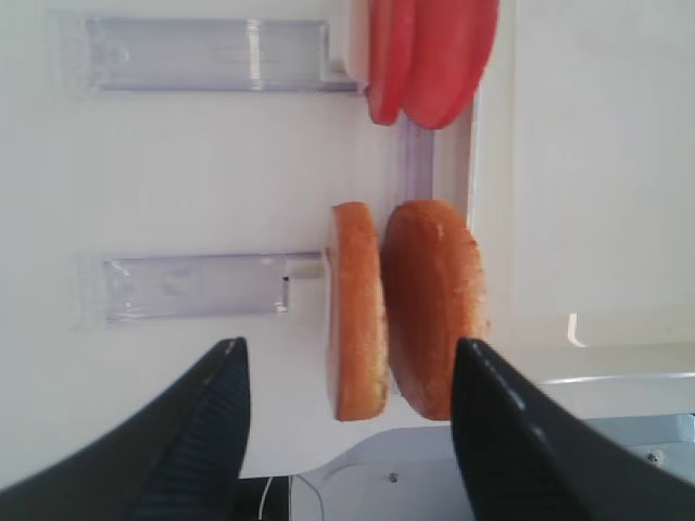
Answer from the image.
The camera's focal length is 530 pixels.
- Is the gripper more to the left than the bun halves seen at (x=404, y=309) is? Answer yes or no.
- Yes.
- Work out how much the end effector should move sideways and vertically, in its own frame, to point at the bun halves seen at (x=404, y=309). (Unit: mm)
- 24mm right, then 43mm down.
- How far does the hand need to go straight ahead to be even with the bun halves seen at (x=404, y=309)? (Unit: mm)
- 100mm.
